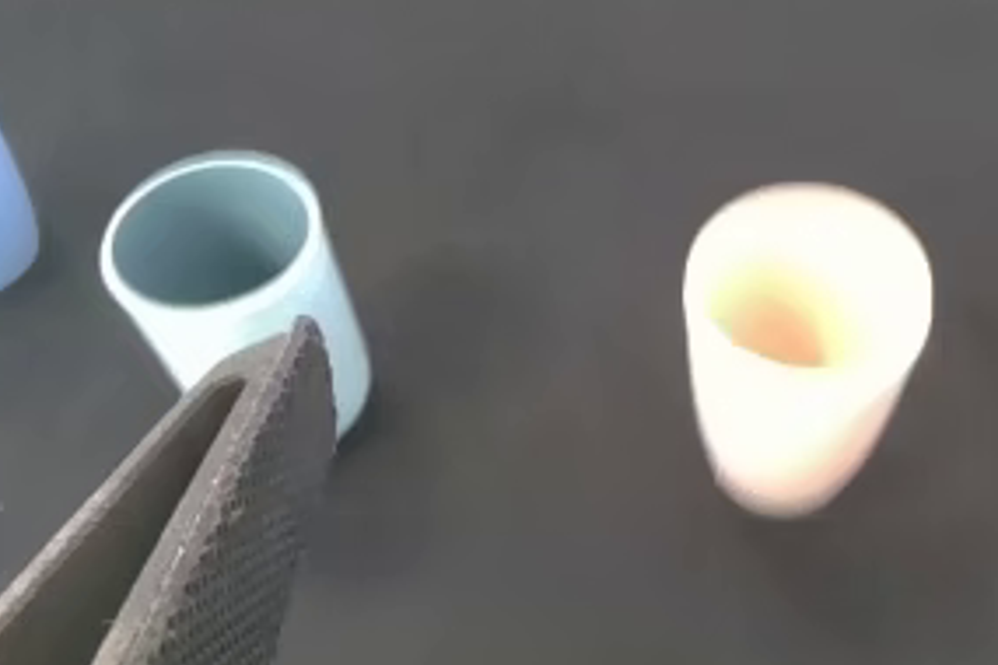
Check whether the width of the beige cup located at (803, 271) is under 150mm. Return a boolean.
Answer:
True
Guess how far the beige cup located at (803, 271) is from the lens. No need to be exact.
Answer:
Approximately 402mm
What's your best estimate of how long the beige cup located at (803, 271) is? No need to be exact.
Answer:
Approximately 122mm
